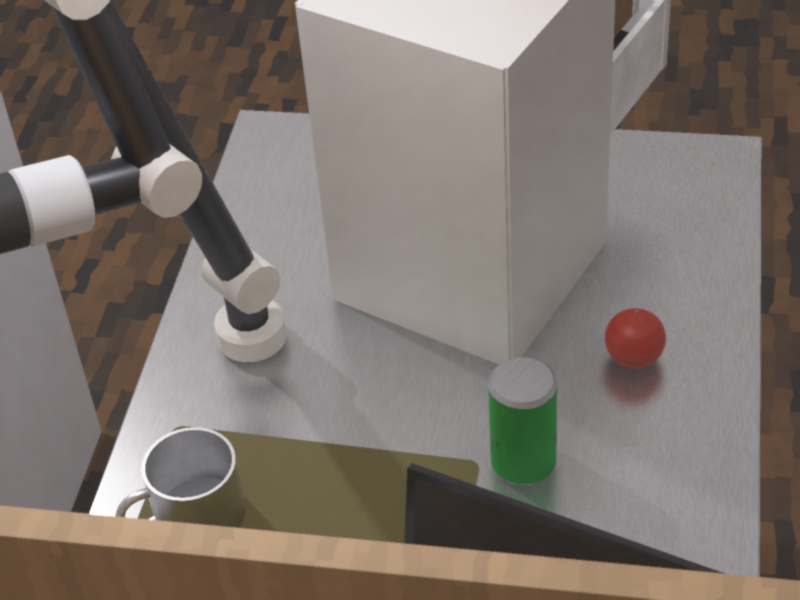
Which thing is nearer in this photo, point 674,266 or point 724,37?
point 674,266

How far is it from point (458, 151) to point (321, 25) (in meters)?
0.176

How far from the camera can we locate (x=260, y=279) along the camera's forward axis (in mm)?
1654

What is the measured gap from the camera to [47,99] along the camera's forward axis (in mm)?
3232

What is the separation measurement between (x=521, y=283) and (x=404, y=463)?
219mm

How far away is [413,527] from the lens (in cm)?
138.8

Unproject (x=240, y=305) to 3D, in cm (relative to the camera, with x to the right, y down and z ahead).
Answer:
(-16.5, 0.6, 165.3)

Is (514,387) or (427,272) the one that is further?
(427,272)

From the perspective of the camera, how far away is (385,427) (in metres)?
1.644

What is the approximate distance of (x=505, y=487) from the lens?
157.9cm

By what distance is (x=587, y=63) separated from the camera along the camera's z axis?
1.585 meters

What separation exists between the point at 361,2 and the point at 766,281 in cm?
141.5

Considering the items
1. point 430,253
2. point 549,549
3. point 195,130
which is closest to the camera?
point 549,549

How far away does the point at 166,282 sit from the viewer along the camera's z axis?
9.264ft

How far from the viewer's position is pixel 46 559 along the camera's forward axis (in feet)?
2.886

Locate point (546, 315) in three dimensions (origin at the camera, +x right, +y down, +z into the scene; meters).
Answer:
(0.159, 0.017, 1.729)

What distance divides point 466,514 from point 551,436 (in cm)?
21.9
